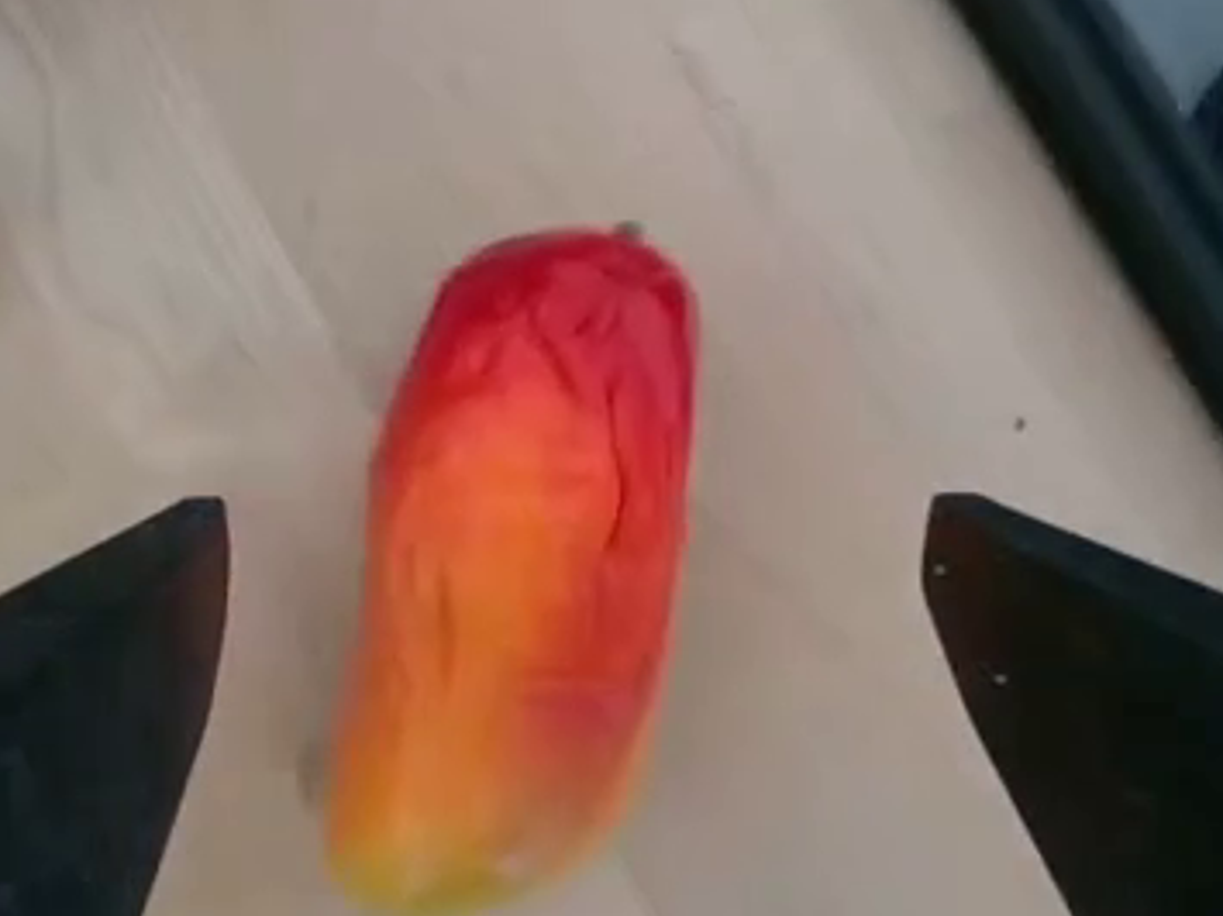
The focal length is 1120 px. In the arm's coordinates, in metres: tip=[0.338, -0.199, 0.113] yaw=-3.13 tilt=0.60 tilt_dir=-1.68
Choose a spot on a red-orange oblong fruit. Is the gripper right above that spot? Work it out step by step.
Red-orange oblong fruit: at (525, 552)
Spot straight below the gripper: (504, 564)
Offset right in the image ≈ 0.004 m
Offset up in the image ≈ 0.002 m
Image right, in the arm's axes = (cos(yaw), sin(yaw)) = (cos(-3.13), sin(-3.13)) = (-1.000, -0.012)
Image up, in the arm's axes = (-sin(yaw), cos(yaw)) = (0.012, -1.000)
Move = offset right × image right + offset up × image up = 0.004 × (-1.000, -0.012) + 0.002 × (0.012, -1.000) = (-0.004, -0.002) m
Goal = tip + move = (0.338, -0.199) + (-0.004, -0.002) = (0.334, -0.201) m
Distance to move = √((-0.004)² + (-0.002)²) = 0.004 m
Lined up (within 0.02 m)? 0.004 < 0.02, so yes
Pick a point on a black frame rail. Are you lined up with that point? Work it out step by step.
Black frame rail: at (1152, 173)
Spot straight below the gripper: (504, 564)
Offset right in the image ≈ 0.144 m
Offset up in the image ≈ 0.084 m
Image right, in the arm's axes = (cos(yaw), sin(yaw)) = (cos(-3.13), sin(-3.13)) = (-1.000, -0.012)
Image up, in the arm's axes = (-sin(yaw), cos(yaw)) = (0.012, -1.000)
Move = offset right × image right + offset up × image up = 0.144 × (-1.000, -0.012) + 0.084 × (0.012, -1.000) = (-0.143, -0.086) m
Goal = tip + move = (0.338, -0.199) + (-0.143, -0.086) = (0.195, -0.285) m
Distance to move = √((-0.143)² + (-0.086)²) = 0.167 m
Lined up (within 0.02 m)? 0.167 ≥ 0.02, so no
